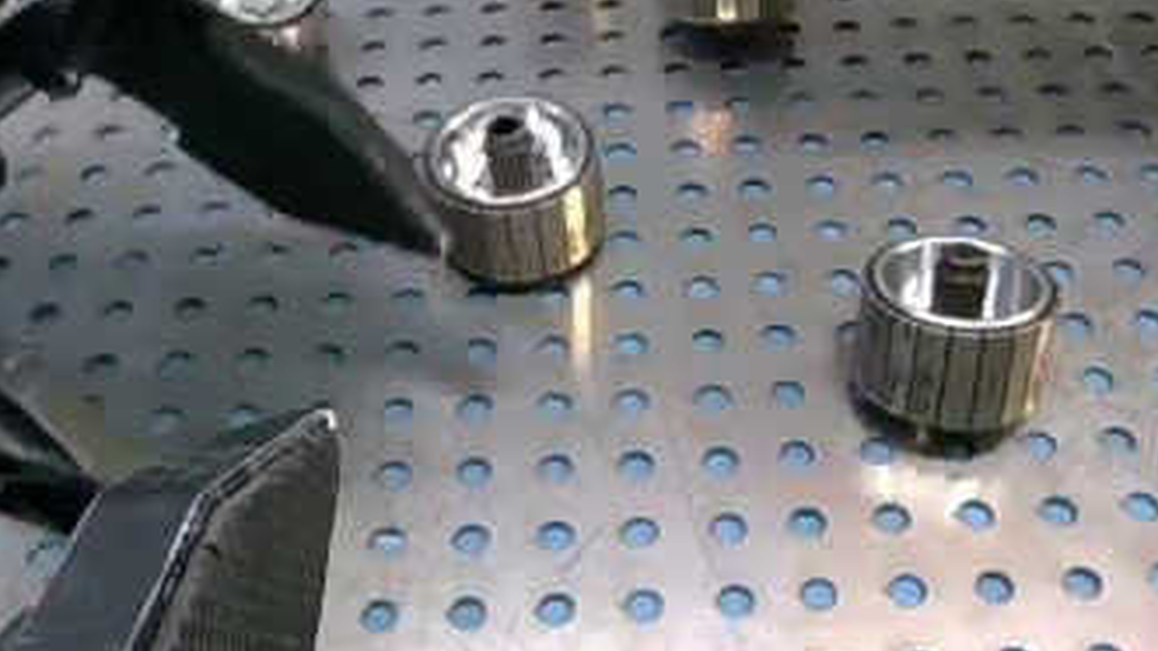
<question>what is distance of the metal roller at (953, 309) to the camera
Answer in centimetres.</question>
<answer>25.4</answer>
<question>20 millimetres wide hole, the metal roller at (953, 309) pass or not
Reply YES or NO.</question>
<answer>NO.</answer>
